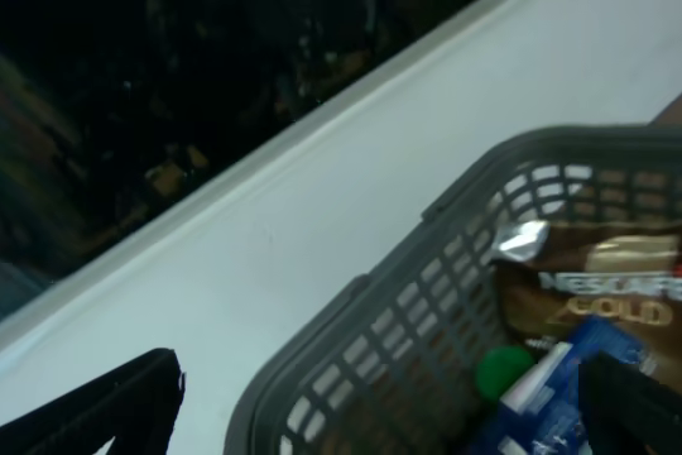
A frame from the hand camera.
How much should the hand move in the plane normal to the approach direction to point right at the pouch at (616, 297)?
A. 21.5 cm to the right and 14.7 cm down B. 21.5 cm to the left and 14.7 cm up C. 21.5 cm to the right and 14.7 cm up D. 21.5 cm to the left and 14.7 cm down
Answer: A
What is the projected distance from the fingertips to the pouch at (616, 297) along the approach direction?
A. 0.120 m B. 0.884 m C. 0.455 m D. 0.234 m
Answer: D
